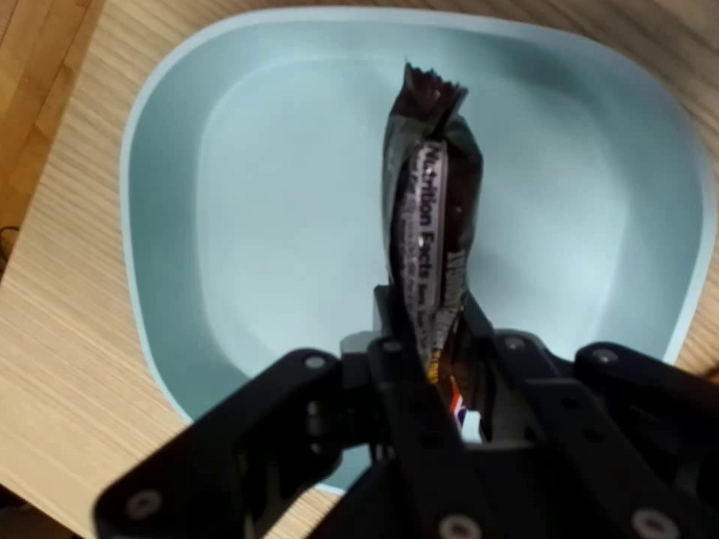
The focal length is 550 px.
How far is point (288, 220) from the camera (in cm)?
21.5
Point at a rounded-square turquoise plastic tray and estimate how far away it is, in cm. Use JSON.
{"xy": [295, 218], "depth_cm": 21.4}
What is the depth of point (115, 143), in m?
0.219
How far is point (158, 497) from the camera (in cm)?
8.5
